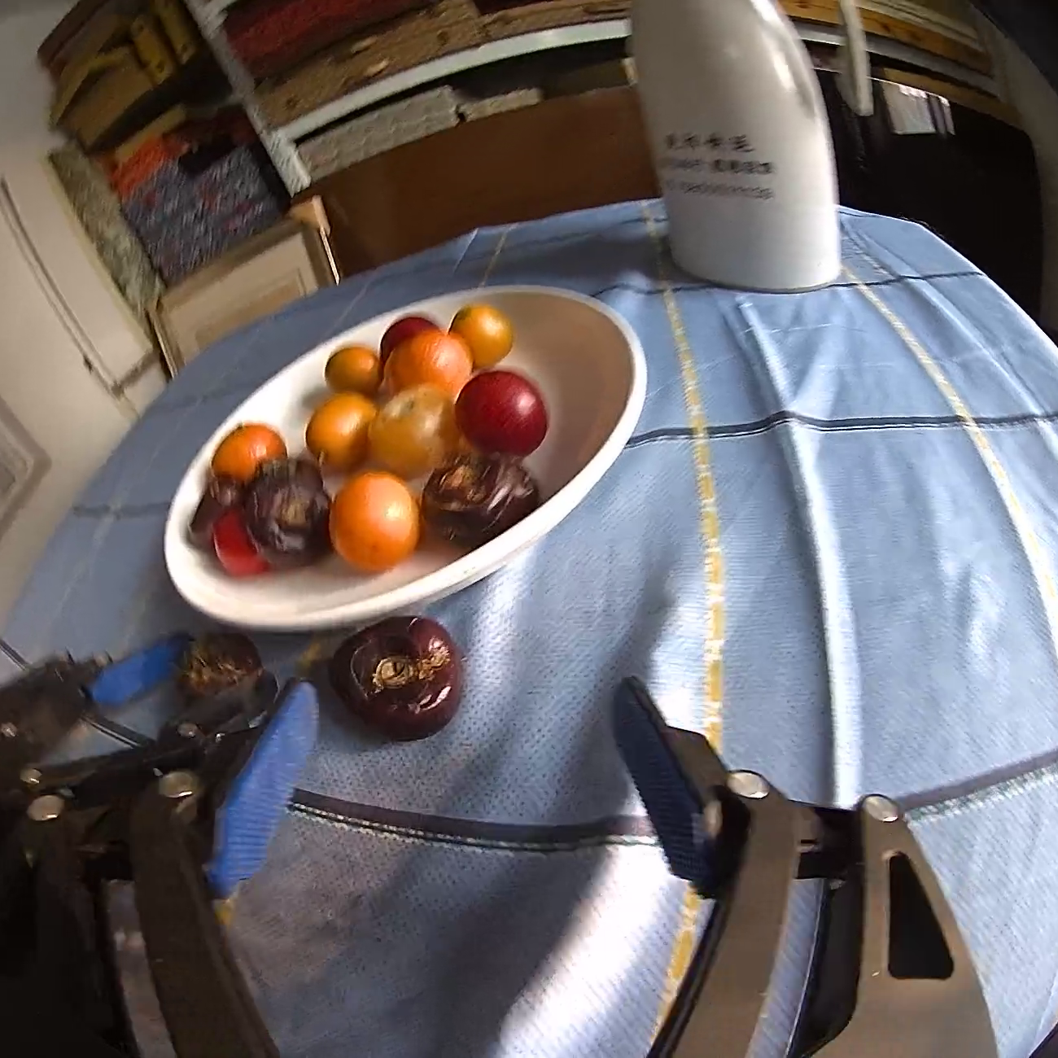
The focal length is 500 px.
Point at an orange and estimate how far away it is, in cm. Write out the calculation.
Pixel: (373, 512)
Opposite edges: (374, 471), (374, 571)
Apparent size = 571 - 471 = 100 px
Real size ≈ 3.7 cm
Depth = focal length · real size / apparent size = 500 · 3.7 / 100 = 18.5 cm
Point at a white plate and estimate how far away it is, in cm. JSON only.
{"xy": [577, 351], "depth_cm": 24.0}
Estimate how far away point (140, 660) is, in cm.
18.9
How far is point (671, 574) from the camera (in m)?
0.16
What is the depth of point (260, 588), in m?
0.21
